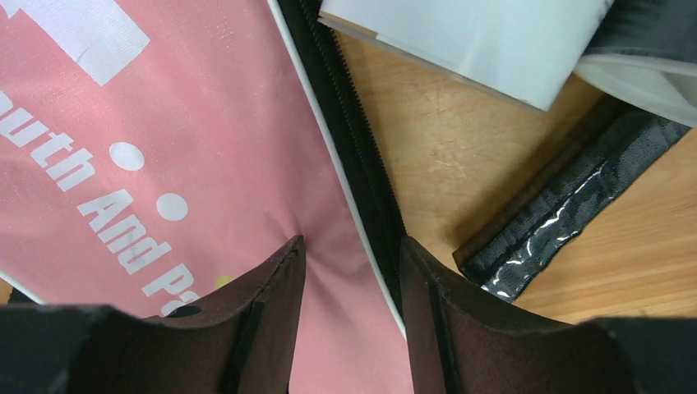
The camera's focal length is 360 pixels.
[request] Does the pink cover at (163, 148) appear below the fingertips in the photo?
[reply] No
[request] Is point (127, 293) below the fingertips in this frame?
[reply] Yes
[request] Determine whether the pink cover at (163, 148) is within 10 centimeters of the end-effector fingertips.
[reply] Yes
